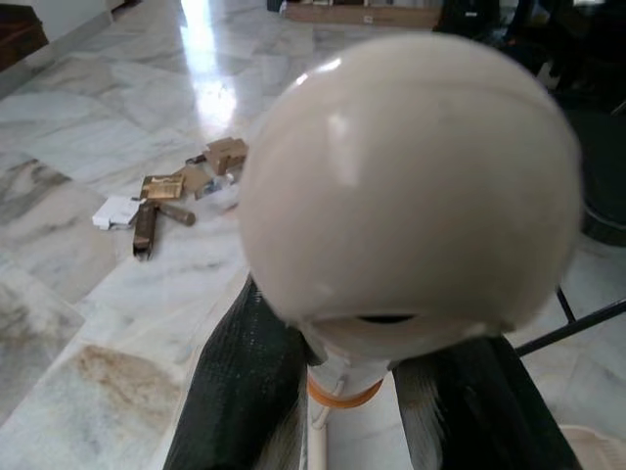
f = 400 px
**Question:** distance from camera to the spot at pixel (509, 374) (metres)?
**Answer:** 0.064

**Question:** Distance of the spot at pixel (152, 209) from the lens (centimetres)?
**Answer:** 118.6

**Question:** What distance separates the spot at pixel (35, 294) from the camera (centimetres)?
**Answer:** 100.2

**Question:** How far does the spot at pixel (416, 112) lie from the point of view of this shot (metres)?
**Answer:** 0.054

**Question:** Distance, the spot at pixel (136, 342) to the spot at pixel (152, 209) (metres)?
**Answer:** 0.428

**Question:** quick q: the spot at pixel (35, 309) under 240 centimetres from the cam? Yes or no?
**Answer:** yes

